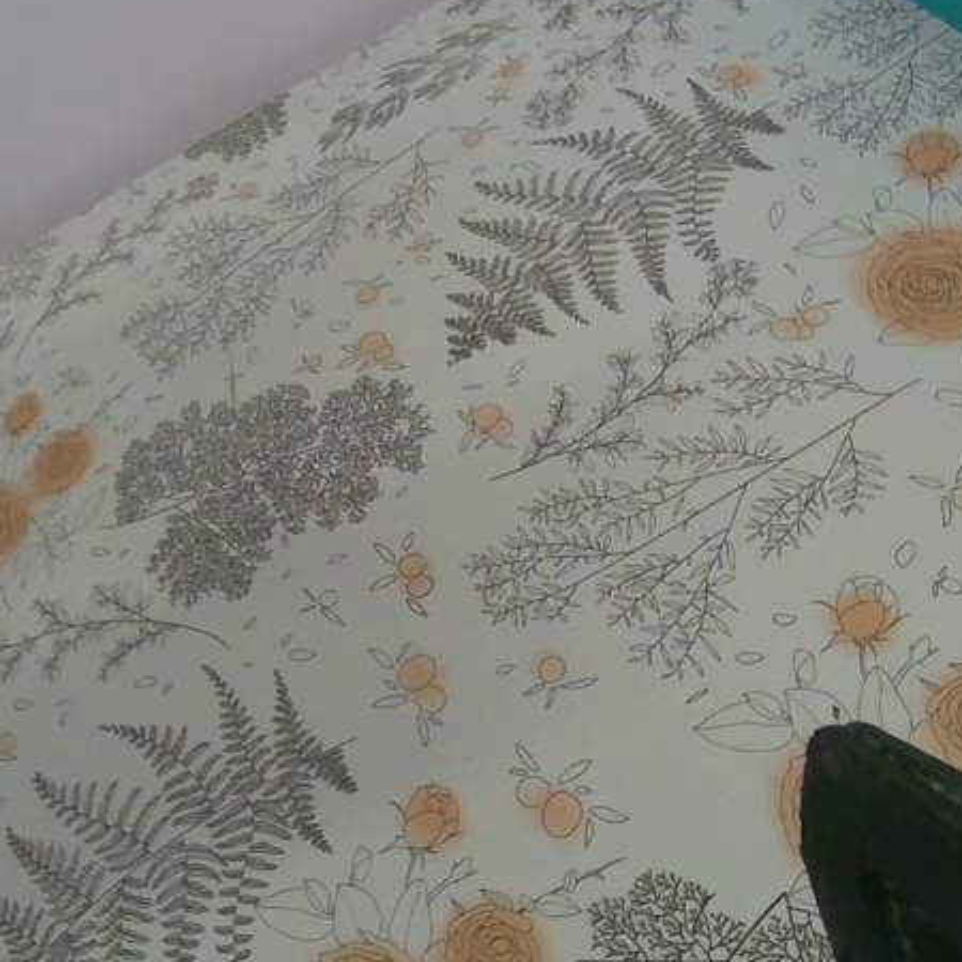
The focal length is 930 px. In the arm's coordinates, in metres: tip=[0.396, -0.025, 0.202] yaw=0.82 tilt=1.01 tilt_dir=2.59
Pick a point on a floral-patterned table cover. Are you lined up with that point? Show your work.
Floral-patterned table cover: at (610, 415)
Where the gripper would land if lowered vertically: (584, 916)
Offset right in the picture ≈ 0.029 m
Offset up in the picture ≈ 0.154 m
Picture right, in the arm's axes = (cos(yaw), sin(yaw)) = (cos(0.82), sin(0.82)) = (0.682, 0.731)
Picture up, in the arm's axes = (-sin(yaw), cos(yaw)) = (-0.731, 0.682)
Move = offset right · picture right + offset up · picture up = 0.029 · (0.682, 0.731) + 0.154 · (-0.731, 0.682) = (-0.093, 0.126) m
New position = tip + move = (0.396, -0.025) + (-0.093, 0.126) = (0.303, 0.101) m
Distance to move = √((-0.093)² + 0.126²) = 0.157 m
Lined up (within 0.02 m)? 0.157 ≥ 0.02, so no
